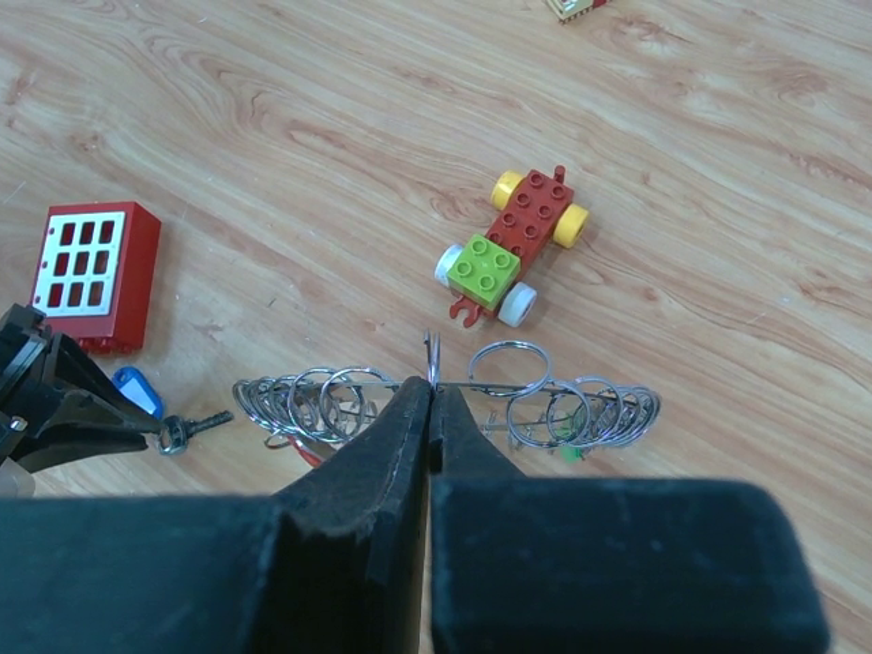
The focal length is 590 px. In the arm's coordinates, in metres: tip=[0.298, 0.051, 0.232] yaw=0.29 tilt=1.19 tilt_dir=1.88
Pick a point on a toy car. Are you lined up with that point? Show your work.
Toy car: pixel (480, 271)
Going straight down, the gripper lands at: (472, 462)
Error right in the image ~ 0.009 m
Error up in the image ~ 0.106 m
Image right, in the arm's axes = (cos(yaw), sin(yaw)) = (cos(0.29), sin(0.29)) = (0.958, 0.286)
Image up, in the arm's axes = (-sin(yaw), cos(yaw)) = (-0.286, 0.958)
Move = error right * image right + error up * image up = 0.009 * (0.958, 0.286) + 0.106 * (-0.286, 0.958) = (-0.022, 0.104) m
Goal = tip + move = (0.298, 0.051) + (-0.022, 0.104) = (0.276, 0.155) m
Length of the move = sqrt((-0.022)**2 + 0.104**2) = 0.106 m
Lined up (within 0.02 m)? 0.106 >= 0.02, so no
